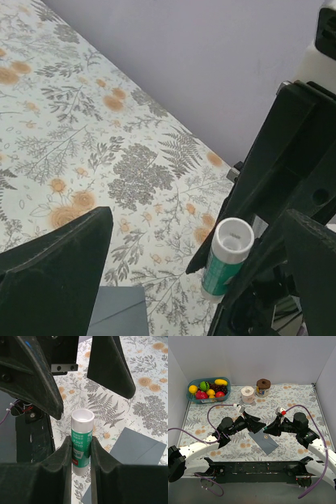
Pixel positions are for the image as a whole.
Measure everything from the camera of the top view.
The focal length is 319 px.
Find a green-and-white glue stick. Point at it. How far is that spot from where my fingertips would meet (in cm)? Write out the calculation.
Where the fingertips would meet: pixel (196, 215), depth: about 14.9 cm
Green-and-white glue stick: pixel (226, 259), depth: about 15.5 cm
Ahead = object depth - fingertip depth = 15.5 - 14.9 = 0.6 cm
Right of the fingertips: about 1.4 cm
Down from the fingertips: about 2.2 cm
Total distance = sqrt(ahead^2 + right^2 + down^2) = sqrt(0.6^2 + 1.4^2 + 2.2^2) = 2.7 cm
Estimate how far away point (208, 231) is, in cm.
54.4
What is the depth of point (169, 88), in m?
0.709
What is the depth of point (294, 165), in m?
0.192
